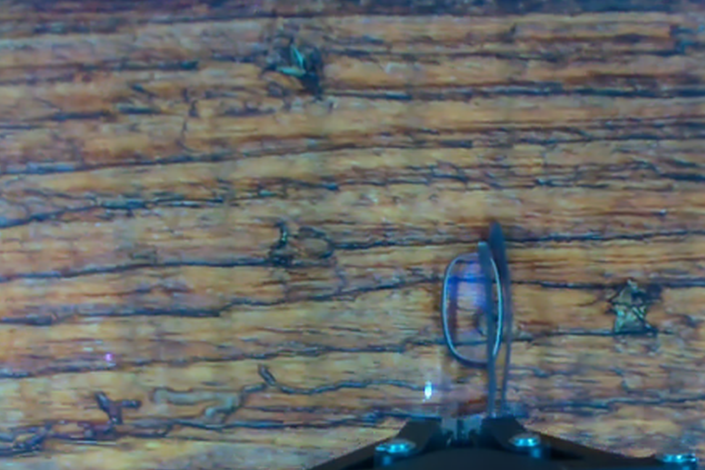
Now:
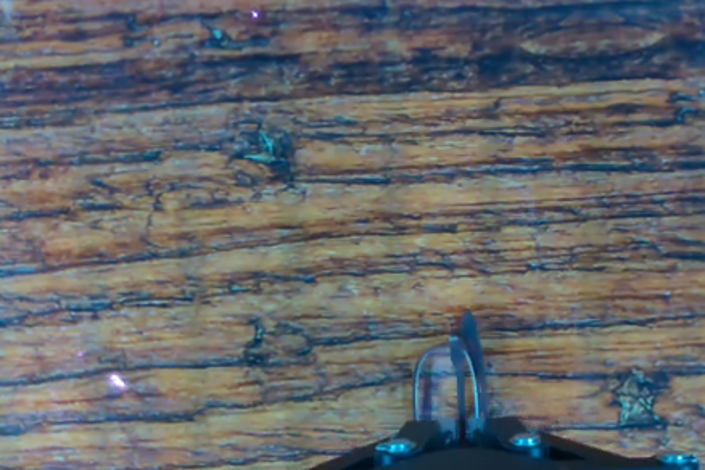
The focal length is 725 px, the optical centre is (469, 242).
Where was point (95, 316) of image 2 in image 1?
[129, 214]
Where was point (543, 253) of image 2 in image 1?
[550, 170]
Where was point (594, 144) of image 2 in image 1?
[602, 70]
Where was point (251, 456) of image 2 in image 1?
[272, 351]
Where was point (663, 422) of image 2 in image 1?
[654, 330]
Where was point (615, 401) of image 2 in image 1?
[611, 309]
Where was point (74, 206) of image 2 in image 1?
[114, 110]
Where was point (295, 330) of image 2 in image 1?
[318, 234]
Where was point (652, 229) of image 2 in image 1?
[651, 151]
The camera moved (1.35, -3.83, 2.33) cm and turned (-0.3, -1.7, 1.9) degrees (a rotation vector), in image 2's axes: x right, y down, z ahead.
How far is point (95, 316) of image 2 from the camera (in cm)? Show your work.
Same point in image 1: (129, 214)
Lens distortion: small
With the camera's turn undone = (129, 214) rotated by (0.3, 1.7, -1.9) degrees = (154, 221)
Disparity in y = 221 - 316 = -95 px
Pixels from centre = 221 - 242 = -21 px
Depth = (focal length · move down - pixels from centre · move ahead) / disparity = (725 · (-3.83) - (-21) · 2.33) / (-95) = (-2776.75 - (-48.93)) / (-95) = -2727.82 / (-95) = 28.7 cm
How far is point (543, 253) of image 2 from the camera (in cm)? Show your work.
Same point in image 1: (550, 170)
Lens distortion: small
With the camera's turn undone = (550, 170) rotated by (0.3, 1.7, -1.9) degrees = (569, 163)
Disparity in y = 163 - 253 = -90 px
Pixels from centre = 163 - 242 = -79 px
Depth = (focal length · move down - pixels from centre · move ahead) / disparity = (725 · (-3.83) - (-79) · 2.33) / (-90) = (-2776.75 - (-184.07)) / (-90) = -2592.68 / (-90) = 28.8 cm
